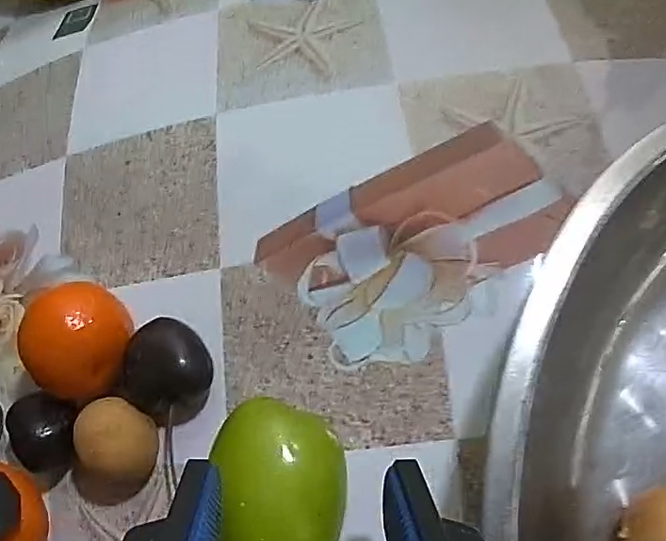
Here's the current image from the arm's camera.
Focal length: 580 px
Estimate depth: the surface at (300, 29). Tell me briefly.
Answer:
Along the camera's viewing axis, the surface at (300, 29) is 0.218 meters out.
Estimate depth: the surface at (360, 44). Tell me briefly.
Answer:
Along the camera's viewing axis, the surface at (360, 44) is 0.209 meters out.
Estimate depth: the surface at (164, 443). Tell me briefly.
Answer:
Along the camera's viewing axis, the surface at (164, 443) is 0.167 meters out.
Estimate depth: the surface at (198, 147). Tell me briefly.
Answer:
Along the camera's viewing axis, the surface at (198, 147) is 0.204 meters out.
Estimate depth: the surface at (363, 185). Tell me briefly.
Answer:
Along the camera's viewing axis, the surface at (363, 185) is 0.186 meters out.
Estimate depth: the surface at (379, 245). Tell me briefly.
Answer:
Along the camera's viewing axis, the surface at (379, 245) is 0.177 meters out.
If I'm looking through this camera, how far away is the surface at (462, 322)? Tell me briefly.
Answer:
The range from the camera to the surface at (462, 322) is 0.164 meters.
